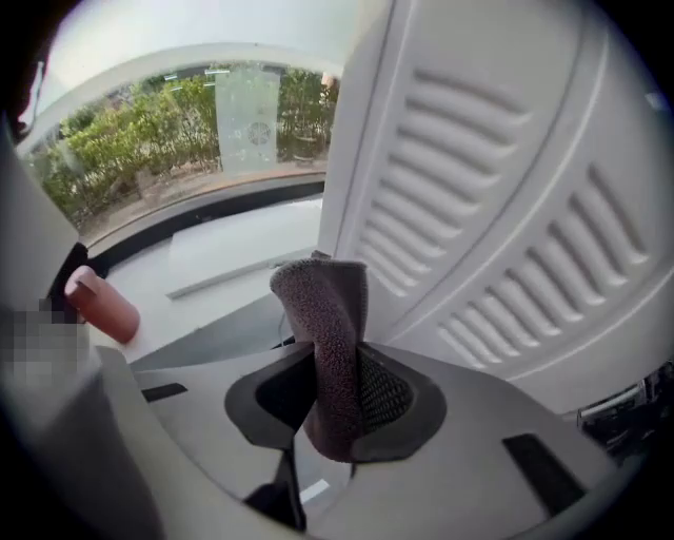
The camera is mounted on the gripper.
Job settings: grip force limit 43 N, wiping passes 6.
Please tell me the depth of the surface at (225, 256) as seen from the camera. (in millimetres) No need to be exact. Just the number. 294
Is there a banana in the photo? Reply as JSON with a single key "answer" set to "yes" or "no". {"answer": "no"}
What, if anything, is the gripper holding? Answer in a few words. A greyish-purple cloth
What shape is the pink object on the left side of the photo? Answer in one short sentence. It is roughly cylindrical.
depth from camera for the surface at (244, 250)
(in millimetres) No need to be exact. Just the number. 316
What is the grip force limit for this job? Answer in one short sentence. The grip force limit is 43 N.
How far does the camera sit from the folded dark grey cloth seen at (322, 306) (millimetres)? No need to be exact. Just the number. 93
